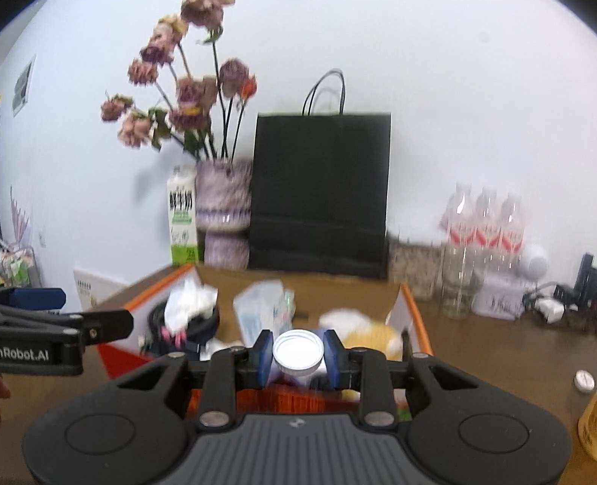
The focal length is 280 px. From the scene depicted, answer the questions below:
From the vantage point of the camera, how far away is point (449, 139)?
49.3cm

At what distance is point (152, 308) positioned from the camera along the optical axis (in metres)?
0.315

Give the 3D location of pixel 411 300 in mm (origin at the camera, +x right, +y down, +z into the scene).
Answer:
(141, 69, 325)

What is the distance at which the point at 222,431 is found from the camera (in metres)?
0.049

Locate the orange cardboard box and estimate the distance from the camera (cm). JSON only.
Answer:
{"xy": [410, 311], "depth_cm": 30.6}

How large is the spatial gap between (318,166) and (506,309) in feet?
1.430

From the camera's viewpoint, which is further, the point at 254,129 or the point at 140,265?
the point at 140,265

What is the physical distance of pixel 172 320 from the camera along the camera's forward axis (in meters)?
0.276

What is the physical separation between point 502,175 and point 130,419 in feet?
2.176

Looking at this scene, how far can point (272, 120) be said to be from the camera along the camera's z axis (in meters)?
0.492

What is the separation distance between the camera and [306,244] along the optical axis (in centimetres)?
52.0

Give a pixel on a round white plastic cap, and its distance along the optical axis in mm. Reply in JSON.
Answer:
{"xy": [297, 353], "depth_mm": 134}

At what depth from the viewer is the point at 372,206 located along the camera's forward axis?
46.1 cm

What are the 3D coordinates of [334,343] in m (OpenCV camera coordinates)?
(0.016, 0.043, 0.114)

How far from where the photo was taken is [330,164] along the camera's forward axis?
1.564ft

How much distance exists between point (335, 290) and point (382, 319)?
3.36 inches

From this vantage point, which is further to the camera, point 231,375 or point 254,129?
point 254,129

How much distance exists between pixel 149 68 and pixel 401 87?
1.689 ft

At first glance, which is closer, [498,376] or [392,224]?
[498,376]
